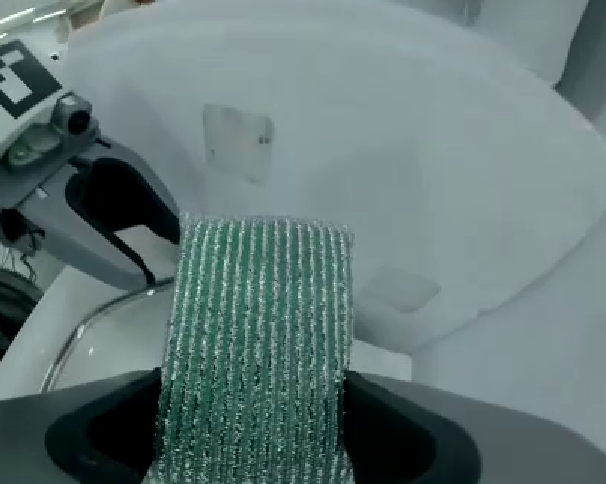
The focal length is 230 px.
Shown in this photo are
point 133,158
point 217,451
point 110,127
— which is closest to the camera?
point 217,451

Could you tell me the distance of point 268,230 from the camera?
3.86 inches

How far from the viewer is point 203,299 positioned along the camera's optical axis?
0.256ft

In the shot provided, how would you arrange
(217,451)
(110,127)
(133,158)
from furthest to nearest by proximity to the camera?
(110,127) > (133,158) > (217,451)

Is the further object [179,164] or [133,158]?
[179,164]

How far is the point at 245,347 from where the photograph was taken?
0.073 meters

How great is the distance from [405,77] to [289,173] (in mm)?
97

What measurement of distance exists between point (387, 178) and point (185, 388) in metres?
0.158

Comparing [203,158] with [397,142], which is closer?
[397,142]

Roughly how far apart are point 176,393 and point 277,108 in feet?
0.527

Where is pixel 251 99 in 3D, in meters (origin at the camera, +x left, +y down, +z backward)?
(0.030, -0.095, -0.136)

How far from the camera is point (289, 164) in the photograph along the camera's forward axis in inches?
6.41

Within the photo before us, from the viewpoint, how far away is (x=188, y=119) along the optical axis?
155mm

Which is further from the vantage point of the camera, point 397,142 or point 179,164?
point 179,164

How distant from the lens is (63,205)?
0.089 meters

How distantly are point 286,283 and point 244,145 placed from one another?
12.0 cm

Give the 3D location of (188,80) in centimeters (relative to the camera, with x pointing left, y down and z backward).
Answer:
(7.6, -12.0, -13.3)

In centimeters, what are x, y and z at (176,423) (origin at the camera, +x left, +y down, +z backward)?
(4.0, 6.1, -5.4)

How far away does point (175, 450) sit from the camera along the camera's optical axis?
5.0cm

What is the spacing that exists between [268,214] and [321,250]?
0.113m

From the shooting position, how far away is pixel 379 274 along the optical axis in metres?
0.208

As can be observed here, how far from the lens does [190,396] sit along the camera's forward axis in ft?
0.197

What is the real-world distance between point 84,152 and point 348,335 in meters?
0.206
